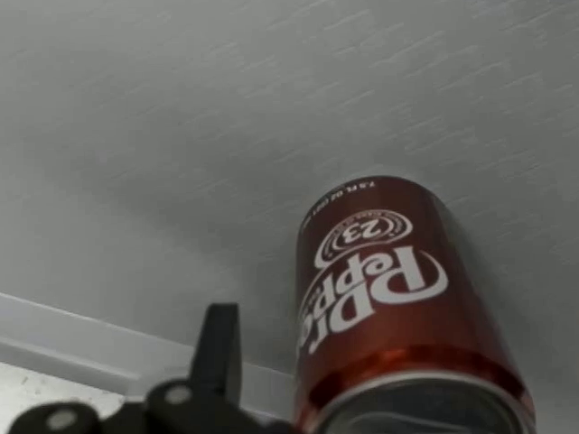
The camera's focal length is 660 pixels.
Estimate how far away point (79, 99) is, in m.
0.216
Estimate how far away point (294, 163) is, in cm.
22.6
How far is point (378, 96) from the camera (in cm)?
21.4
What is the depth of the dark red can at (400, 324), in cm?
16.8
